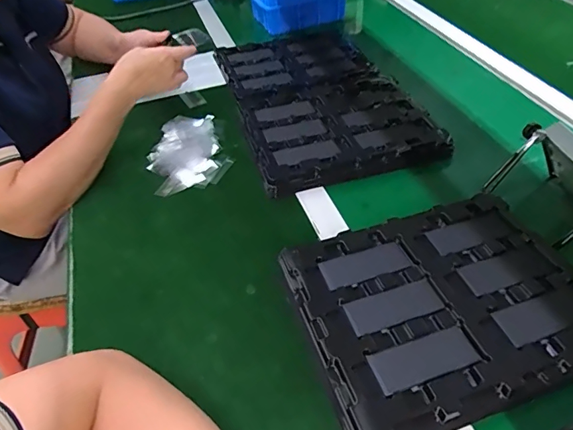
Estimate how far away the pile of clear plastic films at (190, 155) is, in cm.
69.2
